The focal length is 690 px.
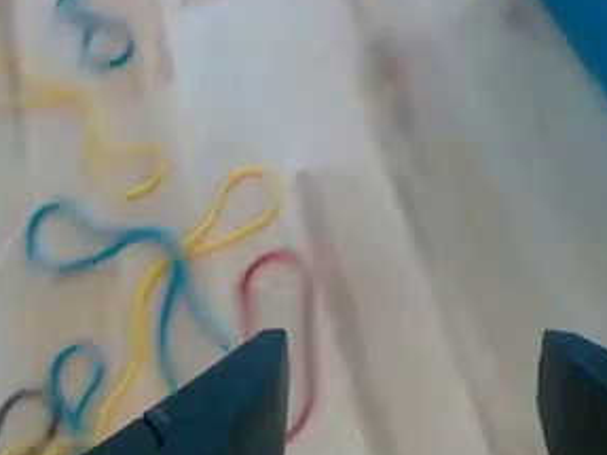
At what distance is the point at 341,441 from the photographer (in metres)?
0.264

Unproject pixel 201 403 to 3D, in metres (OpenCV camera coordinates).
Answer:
(-0.011, 0.020, 0.078)

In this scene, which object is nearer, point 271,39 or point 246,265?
point 246,265

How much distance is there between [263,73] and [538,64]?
13.5cm

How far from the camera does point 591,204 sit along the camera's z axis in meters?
0.280

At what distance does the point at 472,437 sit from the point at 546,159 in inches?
4.85

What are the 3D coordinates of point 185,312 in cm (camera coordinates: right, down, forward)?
(-5.1, 3.7, 30.7)

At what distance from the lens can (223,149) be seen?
340 millimetres

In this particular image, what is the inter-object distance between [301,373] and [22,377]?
0.419ft

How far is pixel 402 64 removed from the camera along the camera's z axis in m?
0.335

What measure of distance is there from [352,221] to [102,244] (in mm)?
120

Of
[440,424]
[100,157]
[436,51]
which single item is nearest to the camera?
[440,424]

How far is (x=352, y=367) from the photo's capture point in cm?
27.6

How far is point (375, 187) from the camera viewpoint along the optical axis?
0.310 metres

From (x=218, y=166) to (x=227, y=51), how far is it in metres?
0.070

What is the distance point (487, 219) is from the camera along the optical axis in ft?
0.947

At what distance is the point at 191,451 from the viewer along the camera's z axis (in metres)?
0.067

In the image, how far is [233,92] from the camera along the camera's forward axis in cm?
35.5

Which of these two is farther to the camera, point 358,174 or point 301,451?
point 358,174

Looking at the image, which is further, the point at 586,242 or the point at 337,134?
the point at 337,134

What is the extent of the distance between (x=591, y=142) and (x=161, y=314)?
20.2 cm

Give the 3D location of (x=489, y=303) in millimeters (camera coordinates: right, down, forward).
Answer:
(75, 31, 273)

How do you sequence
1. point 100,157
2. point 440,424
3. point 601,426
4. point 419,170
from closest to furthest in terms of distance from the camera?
point 601,426 → point 440,424 → point 419,170 → point 100,157
